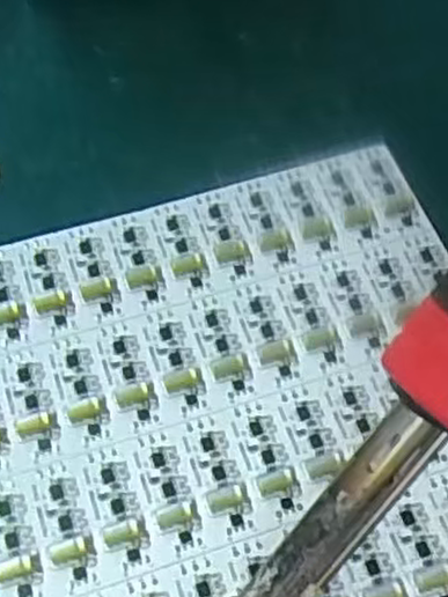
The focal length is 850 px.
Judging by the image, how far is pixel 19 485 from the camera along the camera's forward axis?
0.938 feet

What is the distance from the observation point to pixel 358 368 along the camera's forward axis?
0.32m

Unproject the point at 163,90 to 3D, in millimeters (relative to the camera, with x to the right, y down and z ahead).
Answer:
(-27, -93, 386)

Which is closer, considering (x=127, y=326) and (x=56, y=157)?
(x=127, y=326)

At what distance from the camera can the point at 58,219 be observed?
34.6 centimetres

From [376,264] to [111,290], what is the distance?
0.10 metres

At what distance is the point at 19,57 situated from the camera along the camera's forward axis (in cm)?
38.8

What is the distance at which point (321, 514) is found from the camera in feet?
0.73

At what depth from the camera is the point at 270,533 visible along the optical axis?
0.28m

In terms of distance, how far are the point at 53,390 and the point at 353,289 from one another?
0.12 meters

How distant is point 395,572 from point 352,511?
2.81 inches

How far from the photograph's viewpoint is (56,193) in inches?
13.85

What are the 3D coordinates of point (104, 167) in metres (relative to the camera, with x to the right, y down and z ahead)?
(-0.050, -0.055, 0.360)

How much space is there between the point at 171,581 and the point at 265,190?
0.535 ft

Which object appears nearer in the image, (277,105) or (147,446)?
(147,446)

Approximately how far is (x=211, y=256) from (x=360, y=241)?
61mm

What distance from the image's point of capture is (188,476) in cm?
29.1

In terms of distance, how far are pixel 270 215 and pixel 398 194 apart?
0.179 ft

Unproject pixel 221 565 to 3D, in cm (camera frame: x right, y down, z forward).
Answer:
(-0.1, 8.7, 27.5)

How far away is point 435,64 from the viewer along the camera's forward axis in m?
0.40
